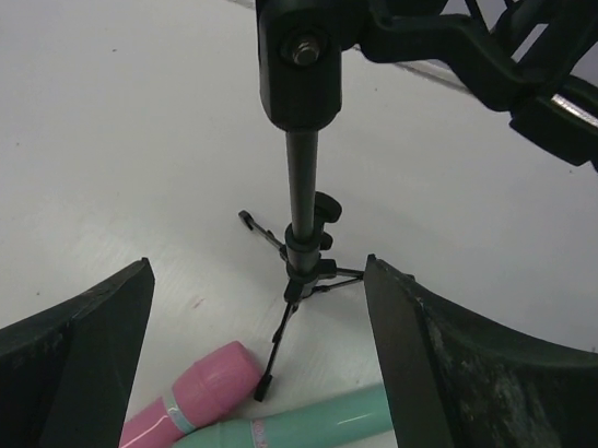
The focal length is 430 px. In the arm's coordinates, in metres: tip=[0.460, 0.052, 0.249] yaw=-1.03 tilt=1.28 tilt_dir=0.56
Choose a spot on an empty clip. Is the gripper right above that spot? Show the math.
Empty clip: pixel (447, 43)
Spot straight below the gripper: (283, 345)
Error right in the image ≈ 0.049 m
Error up in the image ≈ 0.029 m
Image right, in the arm's axes = (cos(yaw), sin(yaw)) = (cos(-1.03), sin(-1.03)) = (0.515, -0.857)
Image up, in the arm's axes = (-sin(yaw), cos(yaw)) = (0.857, 0.515)
Move = error right × image right + error up × image up = 0.049 × (0.515, -0.857) + 0.029 × (0.857, 0.515) = (0.050, -0.027) m
New position = tip + move = (0.460, 0.052) + (0.050, -0.027) = (0.510, 0.025) m
Length of the move = √(0.050² + (-0.027)²) = 0.057 m
Lined up (within 0.02 m)? 0.057 ≥ 0.02, so no
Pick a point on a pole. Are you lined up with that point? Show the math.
Pole: pixel (302, 201)
Spot straight below the gripper: (283, 345)
Error right in the image ≈ 0.016 m
Error up in the image ≈ 0.031 m
Image right, in the arm's axes = (cos(yaw), sin(yaw)) = (cos(-1.03), sin(-1.03)) = (0.515, -0.857)
Image up, in the arm's axes = (-sin(yaw), cos(yaw)) = (0.857, 0.515)
Move = error right × image right + error up × image up = 0.016 × (0.515, -0.857) + 0.031 × (0.857, 0.515) = (0.035, 0.002) m
New position = tip + move = (0.460, 0.052) + (0.035, 0.002) = (0.495, 0.054) m
Length of the move = √(0.035² + 0.002²) = 0.035 m
Lined up (within 0.02 m)? 0.035 ≥ 0.02, so no
